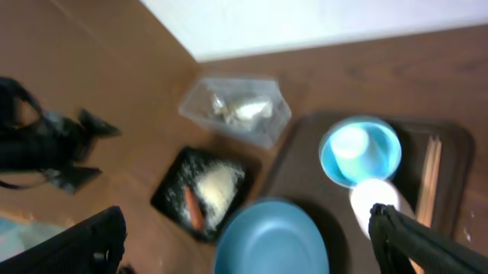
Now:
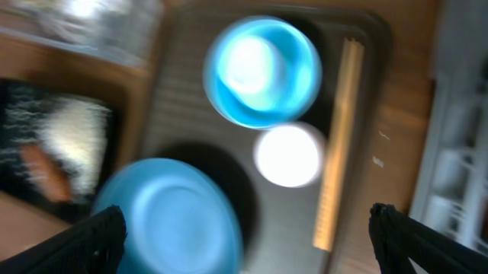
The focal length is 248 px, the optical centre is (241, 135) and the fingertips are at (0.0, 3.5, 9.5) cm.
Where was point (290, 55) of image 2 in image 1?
[382, 143]
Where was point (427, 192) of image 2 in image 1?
out of view
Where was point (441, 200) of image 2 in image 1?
out of view
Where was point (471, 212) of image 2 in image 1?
out of view
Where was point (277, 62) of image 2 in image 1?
[370, 143]
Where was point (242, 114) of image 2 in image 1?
[340, 176]
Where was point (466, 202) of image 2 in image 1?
out of view
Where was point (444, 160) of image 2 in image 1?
out of view
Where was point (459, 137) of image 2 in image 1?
out of view
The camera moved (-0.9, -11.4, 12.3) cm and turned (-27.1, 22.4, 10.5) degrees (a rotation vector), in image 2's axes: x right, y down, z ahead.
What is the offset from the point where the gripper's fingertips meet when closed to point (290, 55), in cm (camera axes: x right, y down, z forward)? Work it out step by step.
Match in image 1: (382, 143)
Lens distortion: small
With the camera's turn undone = (382, 143) rotated by (27.1, -22.4, -10.5) degrees = (269, 7)
Parallax in y = 7 - 55 = -48 px
Pixels from centre = 7 - 135 = -128 px
Depth = (focal length · move down - pixels from centre · move ahead) / parallax = (248 · (-11.4) - (-128) · 12.3) / (-48) = (-2827.2 - (-1574.4)) / (-48) = -1252.8 / (-48) = 26.1 cm
Right of the camera = (x - centre x) · depth / focal length = (290 - 241) · 26.1 / 248 = 5.2 cm
Down from the camera = (y - centre y) · depth / focal length = (55 - 135) · 26.1 / 248 = -8.4 cm
Offset = (right, down, depth) - fingertips = (5.2, -8.4, 26.1) - (0.0, 3.5, 9.5) = (5.2, -11.9, 16.6) cm
If I closed now, would that point be between the fingertips? no
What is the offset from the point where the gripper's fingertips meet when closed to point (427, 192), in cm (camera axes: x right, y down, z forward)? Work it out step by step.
Match in image 1: out of view, so can't triangulate
Depth by eye ≈ 22.0 cm
Right of the camera ≈ 16.7 cm
Down from the camera ≈ 5.1 cm
Offset = (right, down, depth) - fingertips = (16.7, 5.1, 22.0) - (0.0, 3.5, 9.5) = (16.7, 1.6, 12.5) cm
If I closed now, would that point be between the fingertips? no
